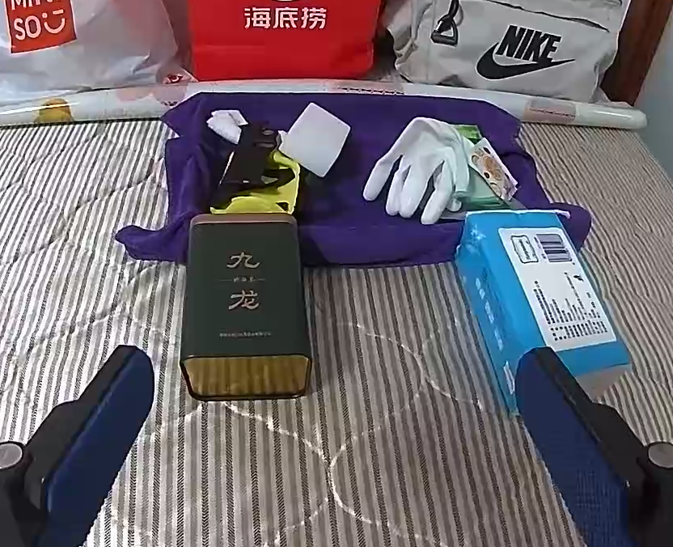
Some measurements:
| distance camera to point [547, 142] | 0.58 m |
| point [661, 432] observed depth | 0.34 m |
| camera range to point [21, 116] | 0.48 m |
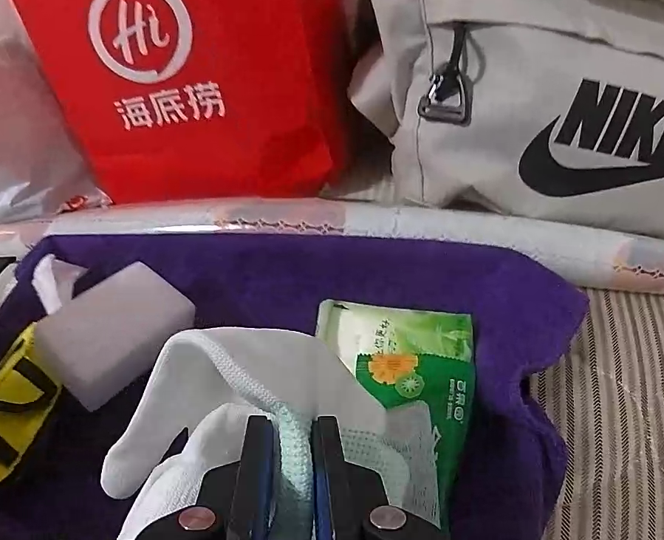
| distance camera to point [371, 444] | 0.12 m |
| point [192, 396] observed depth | 0.13 m |
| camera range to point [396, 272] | 0.24 m |
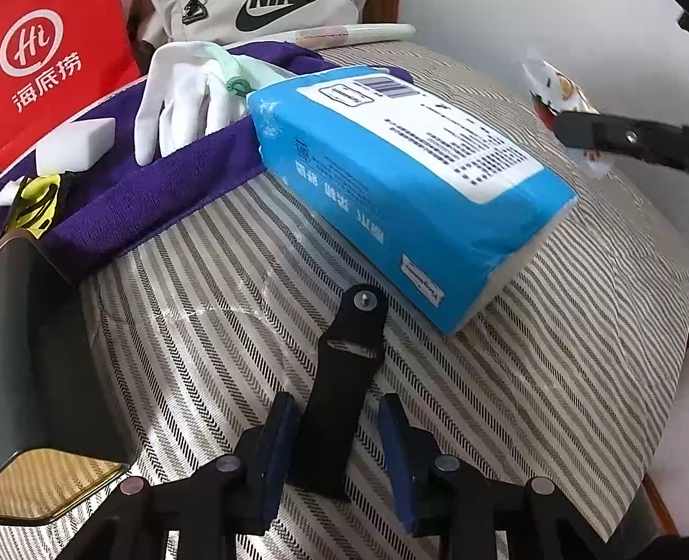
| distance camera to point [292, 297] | 0.15 m |
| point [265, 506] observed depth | 0.06 m |
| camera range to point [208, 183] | 0.18 m |
